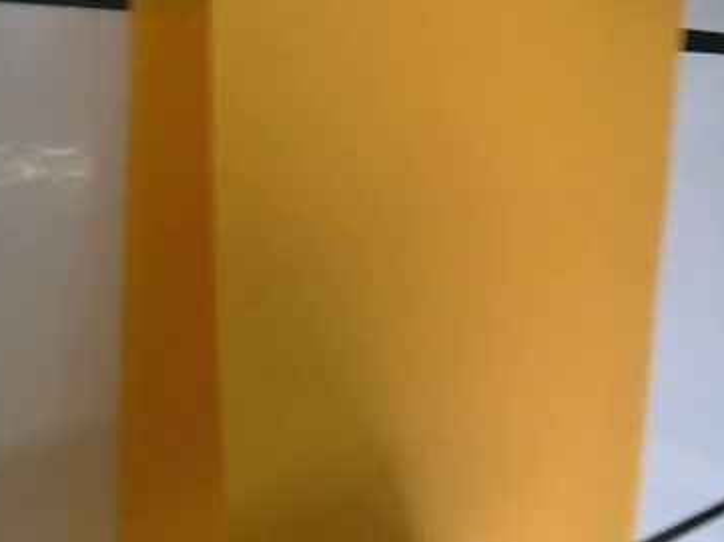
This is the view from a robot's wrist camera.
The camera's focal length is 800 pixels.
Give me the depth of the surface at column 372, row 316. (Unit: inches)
4.2 inches
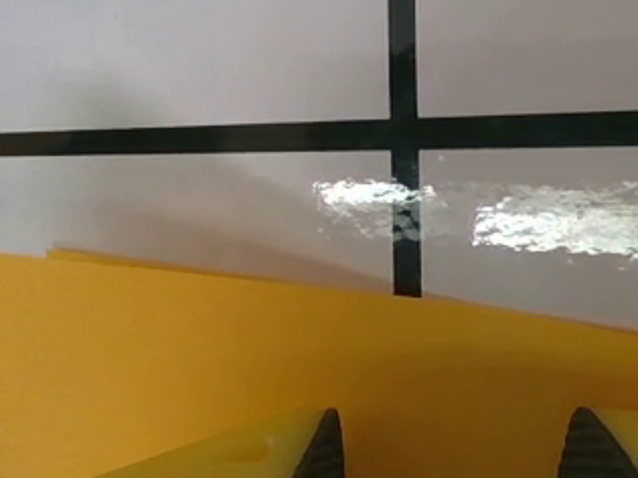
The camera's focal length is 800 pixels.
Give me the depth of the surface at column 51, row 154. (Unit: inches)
5.4 inches
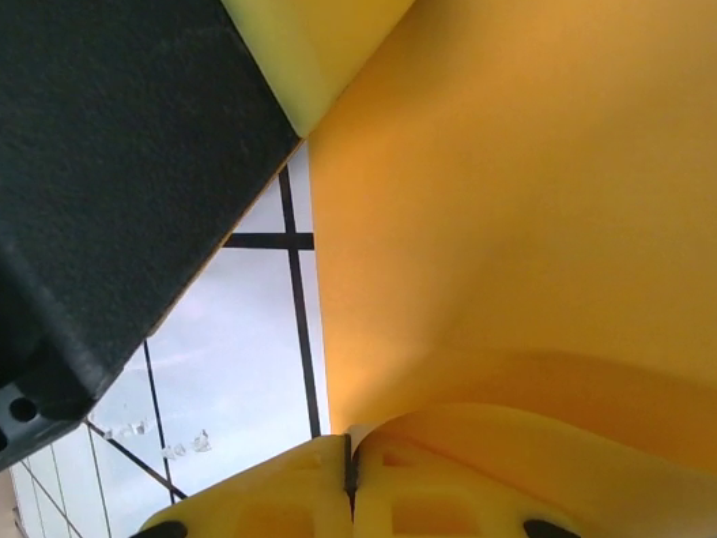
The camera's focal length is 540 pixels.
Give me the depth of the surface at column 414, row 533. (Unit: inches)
2.8 inches
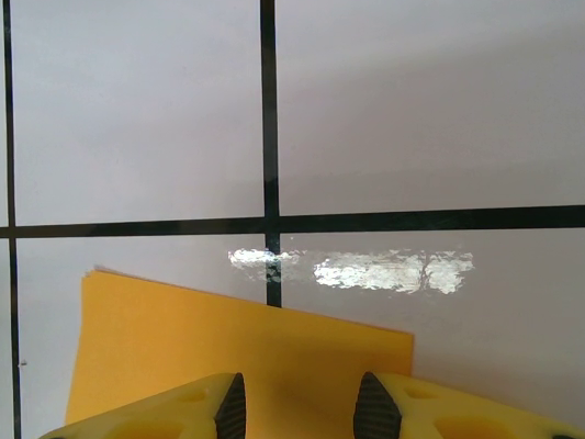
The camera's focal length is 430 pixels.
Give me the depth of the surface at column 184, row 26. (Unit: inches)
4.5 inches
